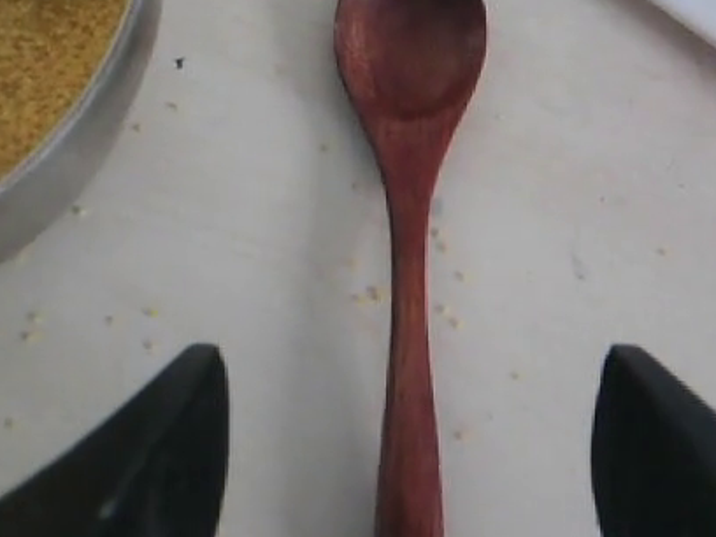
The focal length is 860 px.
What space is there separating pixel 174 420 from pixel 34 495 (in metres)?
0.02

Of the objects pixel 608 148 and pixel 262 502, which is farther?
pixel 608 148

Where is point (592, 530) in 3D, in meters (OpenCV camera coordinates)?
(0.052, 0.058, 0.196)

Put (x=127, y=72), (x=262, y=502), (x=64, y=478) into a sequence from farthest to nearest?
(x=262, y=502)
(x=127, y=72)
(x=64, y=478)

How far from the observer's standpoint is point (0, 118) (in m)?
0.17

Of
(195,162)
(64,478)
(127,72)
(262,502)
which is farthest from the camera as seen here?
(195,162)

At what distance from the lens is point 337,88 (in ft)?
0.73

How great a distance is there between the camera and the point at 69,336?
0.665 feet

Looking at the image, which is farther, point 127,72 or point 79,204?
point 79,204

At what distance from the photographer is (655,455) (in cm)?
9.6

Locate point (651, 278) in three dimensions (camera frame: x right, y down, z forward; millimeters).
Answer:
(73, 3, 212)

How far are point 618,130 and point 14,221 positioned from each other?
0.482ft

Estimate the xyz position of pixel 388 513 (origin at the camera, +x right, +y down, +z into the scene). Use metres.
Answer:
(0.007, 0.051, 0.188)

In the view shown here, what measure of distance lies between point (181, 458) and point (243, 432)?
102mm

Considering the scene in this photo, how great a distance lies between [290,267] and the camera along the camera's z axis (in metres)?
0.21

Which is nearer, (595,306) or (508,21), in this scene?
(595,306)

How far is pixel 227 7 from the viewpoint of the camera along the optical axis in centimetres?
22.8

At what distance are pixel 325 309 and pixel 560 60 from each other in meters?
0.09

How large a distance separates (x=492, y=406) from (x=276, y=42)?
0.353 feet

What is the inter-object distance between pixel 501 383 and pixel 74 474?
0.433 ft

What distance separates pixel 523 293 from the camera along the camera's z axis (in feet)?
0.69

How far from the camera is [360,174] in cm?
21.6

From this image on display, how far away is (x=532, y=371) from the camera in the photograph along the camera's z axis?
20.5cm
